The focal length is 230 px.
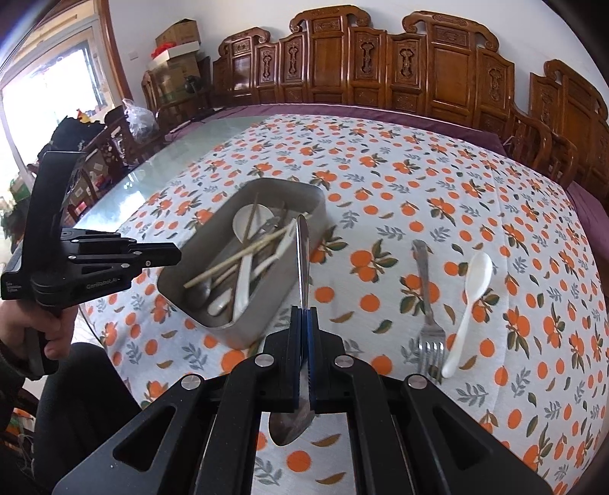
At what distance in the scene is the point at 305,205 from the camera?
0.318 m

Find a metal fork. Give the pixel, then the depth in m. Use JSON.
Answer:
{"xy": [428, 305], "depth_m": 0.216}

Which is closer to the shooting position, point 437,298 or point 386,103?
point 437,298

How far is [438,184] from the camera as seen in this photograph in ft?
1.158

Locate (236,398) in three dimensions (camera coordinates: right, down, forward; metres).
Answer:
(-0.020, 0.043, 0.060)

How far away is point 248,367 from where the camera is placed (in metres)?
0.075

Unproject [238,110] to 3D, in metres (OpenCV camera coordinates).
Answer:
(-0.459, -1.033, 1.379)

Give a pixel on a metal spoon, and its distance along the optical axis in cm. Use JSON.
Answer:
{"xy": [302, 248], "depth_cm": 15.2}

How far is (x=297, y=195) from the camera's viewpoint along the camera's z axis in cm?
31.5

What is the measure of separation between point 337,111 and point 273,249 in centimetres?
105.2

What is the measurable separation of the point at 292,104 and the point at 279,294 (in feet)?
4.559

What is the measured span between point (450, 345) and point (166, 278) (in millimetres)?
311

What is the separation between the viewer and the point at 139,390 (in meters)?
0.188

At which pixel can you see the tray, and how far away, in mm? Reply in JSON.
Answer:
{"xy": [247, 331], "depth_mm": 201}

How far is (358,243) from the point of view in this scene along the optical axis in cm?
28.8

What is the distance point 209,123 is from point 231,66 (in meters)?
1.028

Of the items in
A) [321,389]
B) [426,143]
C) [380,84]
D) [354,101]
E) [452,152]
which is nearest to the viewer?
[321,389]

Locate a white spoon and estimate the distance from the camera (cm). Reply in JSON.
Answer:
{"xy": [469, 305], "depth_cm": 20.6}

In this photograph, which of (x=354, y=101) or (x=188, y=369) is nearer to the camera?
(x=188, y=369)

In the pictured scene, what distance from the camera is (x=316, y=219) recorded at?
0.261 meters

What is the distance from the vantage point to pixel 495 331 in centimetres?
18.3
